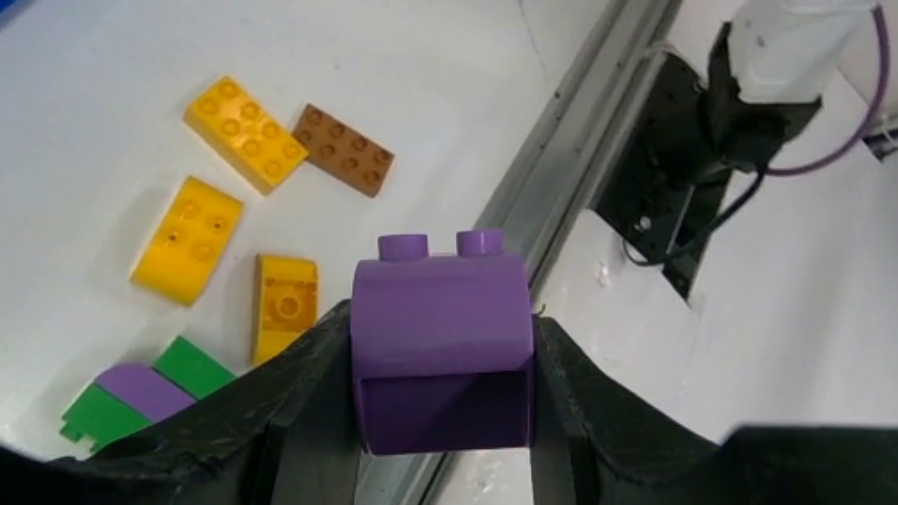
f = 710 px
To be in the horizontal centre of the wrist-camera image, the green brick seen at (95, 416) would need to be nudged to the right.
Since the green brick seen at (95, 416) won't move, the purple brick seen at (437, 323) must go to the left in the image to meet it.
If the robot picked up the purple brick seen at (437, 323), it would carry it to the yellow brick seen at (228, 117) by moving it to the left in the frame.
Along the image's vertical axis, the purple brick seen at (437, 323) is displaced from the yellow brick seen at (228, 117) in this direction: down.
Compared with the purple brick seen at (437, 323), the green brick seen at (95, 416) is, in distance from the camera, farther.
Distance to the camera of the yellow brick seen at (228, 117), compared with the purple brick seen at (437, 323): farther.
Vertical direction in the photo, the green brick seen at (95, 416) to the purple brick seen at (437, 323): up.
